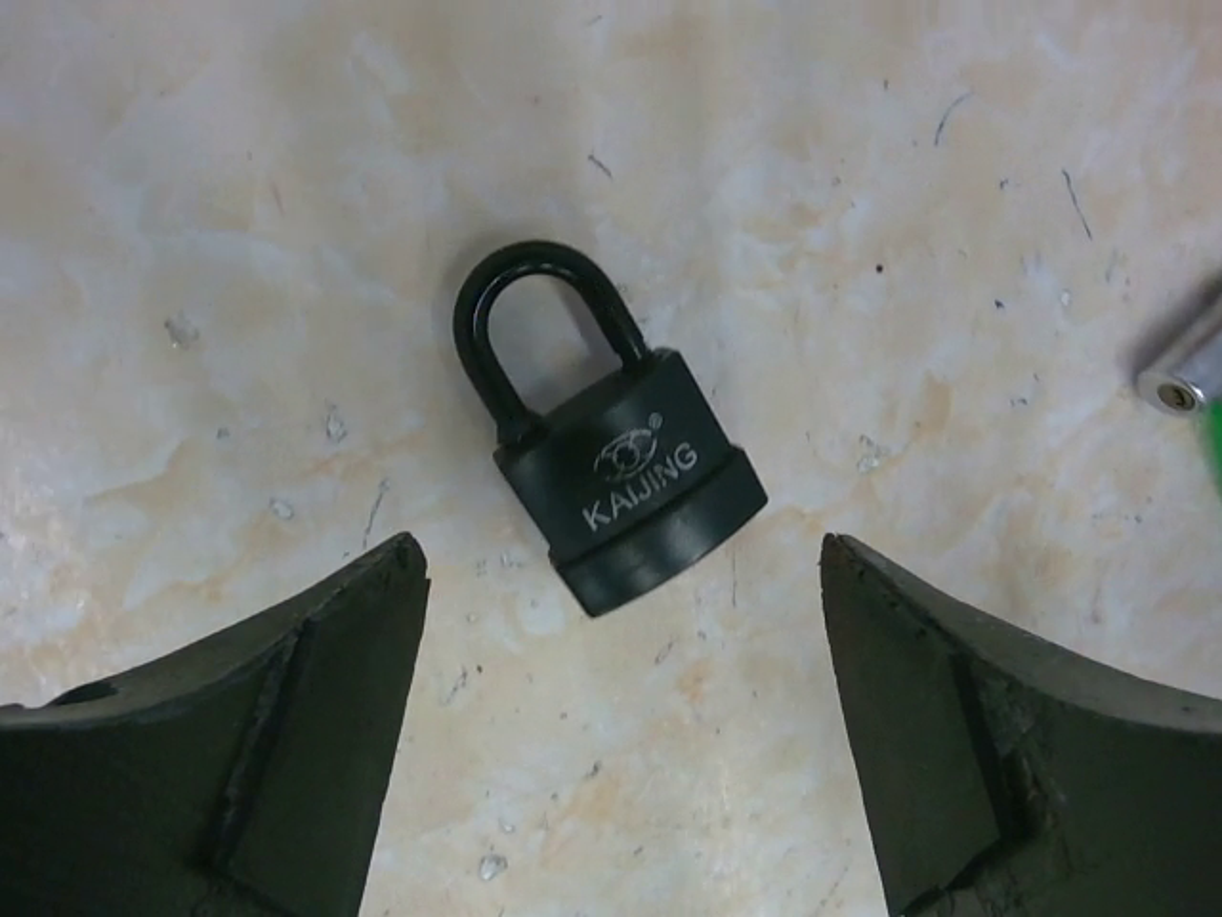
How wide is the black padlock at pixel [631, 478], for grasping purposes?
Probably around 5.1 centimetres.
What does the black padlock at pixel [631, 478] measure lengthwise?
8.8 centimetres.
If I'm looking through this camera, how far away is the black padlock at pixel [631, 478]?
The black padlock at pixel [631, 478] sits about 18.0 centimetres away.
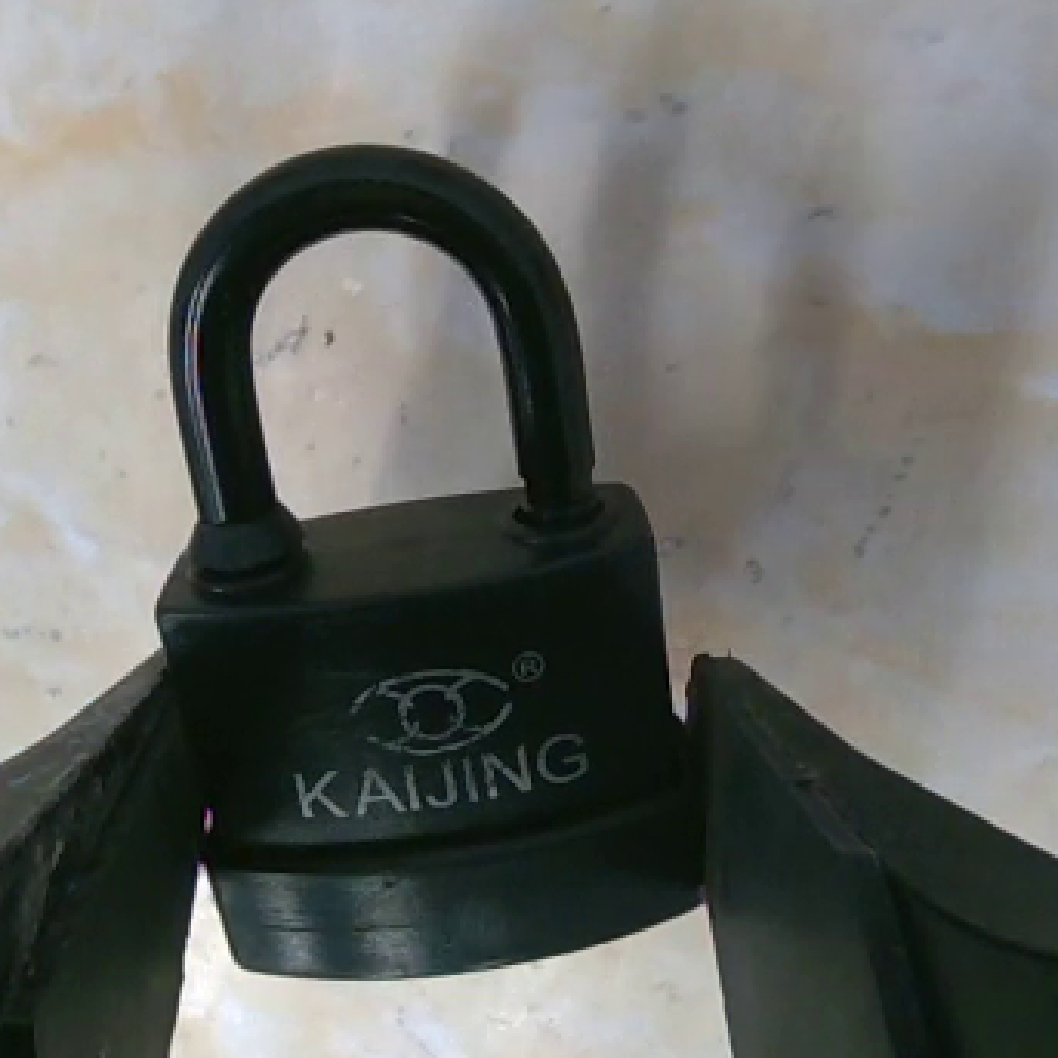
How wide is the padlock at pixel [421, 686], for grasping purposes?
Probably around 5.2 centimetres.
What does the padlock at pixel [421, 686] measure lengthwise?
8.8 centimetres.
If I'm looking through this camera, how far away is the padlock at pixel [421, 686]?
The padlock at pixel [421, 686] sits about 12.3 centimetres away.
